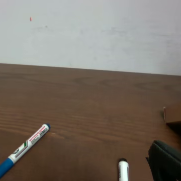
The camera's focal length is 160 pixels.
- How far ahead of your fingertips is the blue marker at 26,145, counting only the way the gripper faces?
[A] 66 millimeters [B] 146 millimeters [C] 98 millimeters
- [B]
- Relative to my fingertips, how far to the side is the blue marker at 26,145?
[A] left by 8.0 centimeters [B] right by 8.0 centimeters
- [A]
